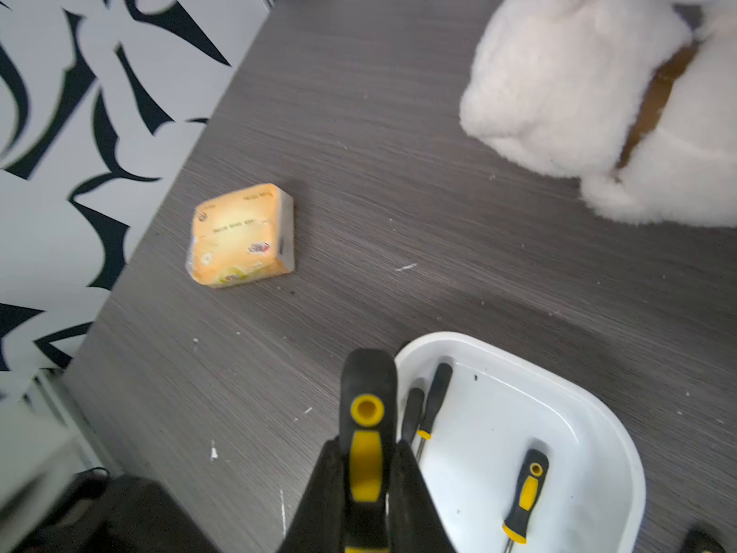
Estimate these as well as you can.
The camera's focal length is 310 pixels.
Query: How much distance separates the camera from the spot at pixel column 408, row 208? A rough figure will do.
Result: 35 cm
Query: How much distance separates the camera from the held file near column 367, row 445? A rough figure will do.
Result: 8 cm
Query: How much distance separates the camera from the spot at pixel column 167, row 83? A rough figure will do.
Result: 51 cm
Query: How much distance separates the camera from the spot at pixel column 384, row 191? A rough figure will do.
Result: 37 cm
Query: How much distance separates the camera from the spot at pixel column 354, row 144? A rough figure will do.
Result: 40 cm
